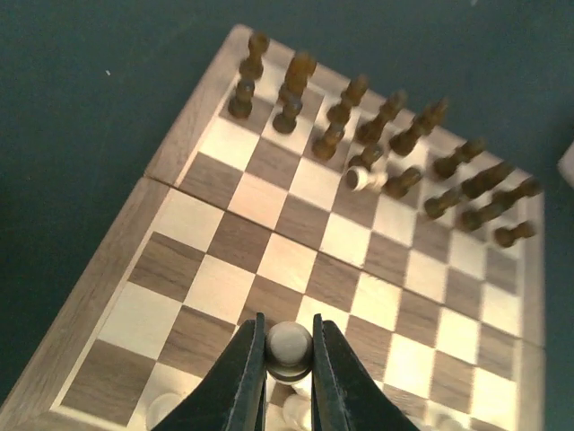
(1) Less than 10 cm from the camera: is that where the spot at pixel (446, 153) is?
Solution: no
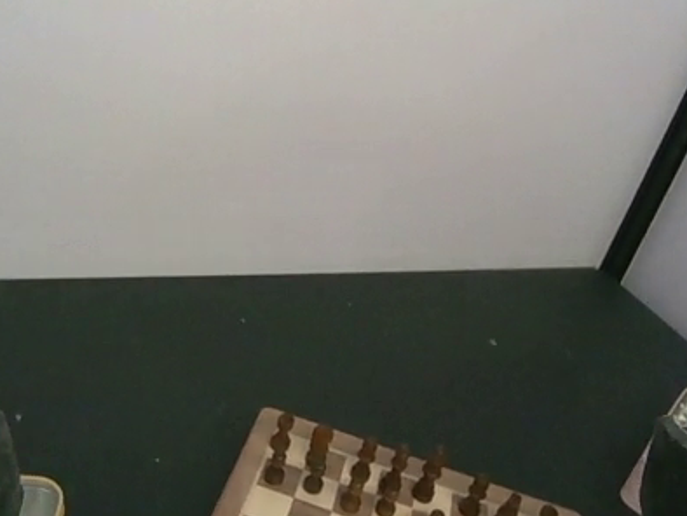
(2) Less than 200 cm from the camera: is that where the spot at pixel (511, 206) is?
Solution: yes
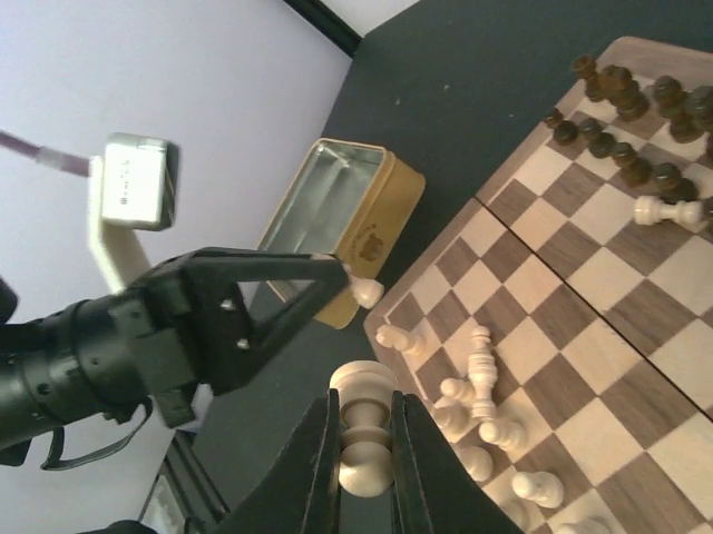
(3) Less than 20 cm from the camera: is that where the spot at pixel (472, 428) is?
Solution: no
